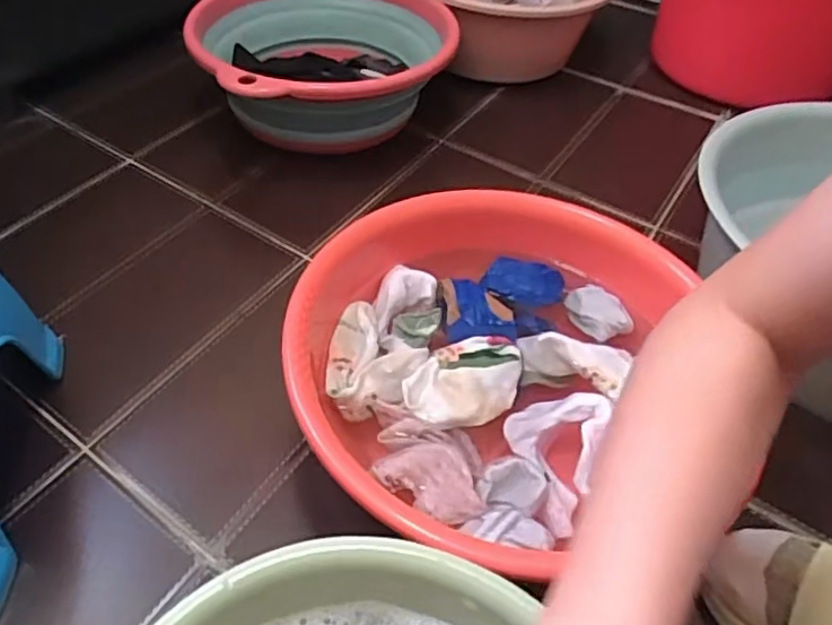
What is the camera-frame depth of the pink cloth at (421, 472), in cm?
50.2
